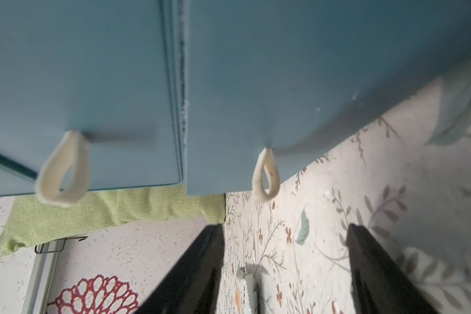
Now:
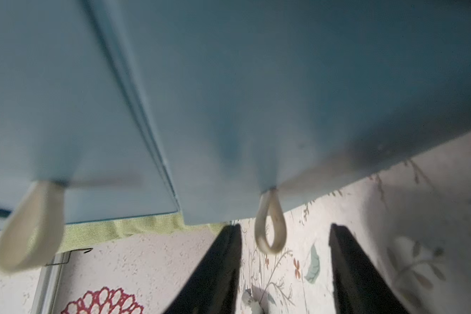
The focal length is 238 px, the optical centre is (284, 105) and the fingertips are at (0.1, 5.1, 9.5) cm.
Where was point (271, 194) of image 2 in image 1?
[268, 151]
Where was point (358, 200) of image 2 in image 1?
[342, 162]
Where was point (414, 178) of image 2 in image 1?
[386, 134]
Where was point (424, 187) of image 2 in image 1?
[393, 139]
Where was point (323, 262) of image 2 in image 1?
[312, 223]
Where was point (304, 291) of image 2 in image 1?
[295, 253]
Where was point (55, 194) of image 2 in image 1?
[83, 144]
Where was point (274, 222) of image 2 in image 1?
[270, 175]
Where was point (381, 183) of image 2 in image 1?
[361, 144]
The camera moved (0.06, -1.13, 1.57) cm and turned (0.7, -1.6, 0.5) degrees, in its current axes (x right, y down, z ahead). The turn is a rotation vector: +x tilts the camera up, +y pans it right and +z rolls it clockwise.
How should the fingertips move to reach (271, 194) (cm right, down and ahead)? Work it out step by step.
Match in image 1: (268, 151)
Lens distortion: small
Corrected for the turn = (268, 151) rotated by (-0.7, 1.6, -0.5) degrees = (275, 154)
Parallax in y = 154 - 194 = -40 px
Pixels from centre = 154 - 105 = 49 px
Depth = (focal length · move down - pixels from centre · move ahead) / parallax = (238 · (-1.13) - 49 · 1.57) / (-40) = (-268.94 - 76.93) / (-40) = -345.87 / (-40) = 8.6 cm
Right of the camera ≈ -0.5 cm
Down from the camera ≈ 3.0 cm
Offset = (right, down, depth) - fingertips = (-0.5, 3.0, 8.6) - (0.1, 5.1, 9.5) = (-0.6, -2.1, -0.9) cm
Between the fingers? no
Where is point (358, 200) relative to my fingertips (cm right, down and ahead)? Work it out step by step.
Match in image 1: (342, 162)
Lens distortion: small
Corrected for the turn = (342, 162) rotated by (-0.7, 1.6, -0.5) degrees = (350, 165)
Parallax in y = 165 - 200 = -35 px
Pixels from centre = 165 - 105 = 60 px
Depth = (focal length · move down - pixels from centre · move ahead) / parallax = (238 · (-1.13) - 60 · 1.57) / (-35) = (-268.94 - 94.2) / (-35) = -363.14 / (-35) = 10.4 cm
Right of the camera ≈ 3.3 cm
Down from the camera ≈ 3.9 cm
Offset = (right, down, depth) - fingertips = (3.3, 3.9, 10.4) - (0.1, 5.1, 9.5) = (3.2, -1.2, 0.9) cm
Between the fingers? maybe
